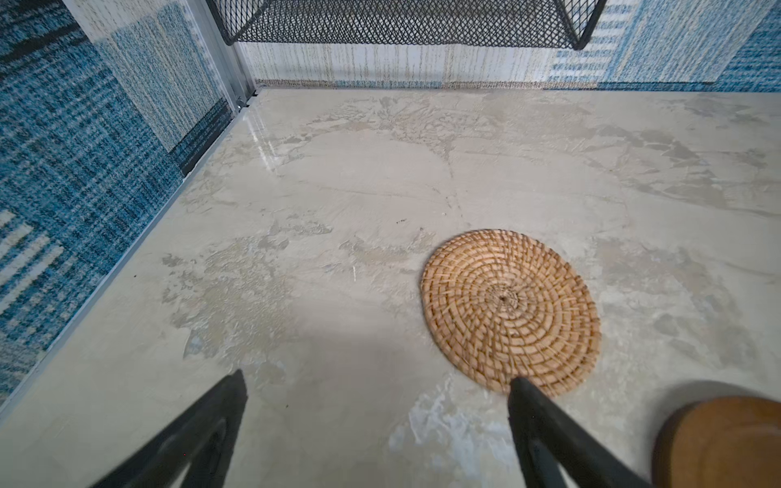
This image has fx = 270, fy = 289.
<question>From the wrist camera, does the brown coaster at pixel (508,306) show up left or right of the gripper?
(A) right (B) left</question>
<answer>(A)</answer>
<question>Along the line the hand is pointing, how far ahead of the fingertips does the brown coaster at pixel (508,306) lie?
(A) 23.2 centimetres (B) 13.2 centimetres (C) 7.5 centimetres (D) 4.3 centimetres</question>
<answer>(C)</answer>
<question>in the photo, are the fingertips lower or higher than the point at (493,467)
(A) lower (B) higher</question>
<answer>(B)</answer>
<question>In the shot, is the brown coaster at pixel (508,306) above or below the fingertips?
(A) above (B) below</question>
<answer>(A)</answer>
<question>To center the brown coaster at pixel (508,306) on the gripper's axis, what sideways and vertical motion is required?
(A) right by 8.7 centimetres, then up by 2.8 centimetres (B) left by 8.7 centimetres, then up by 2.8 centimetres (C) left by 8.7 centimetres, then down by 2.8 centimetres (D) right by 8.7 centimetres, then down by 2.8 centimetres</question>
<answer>(D)</answer>
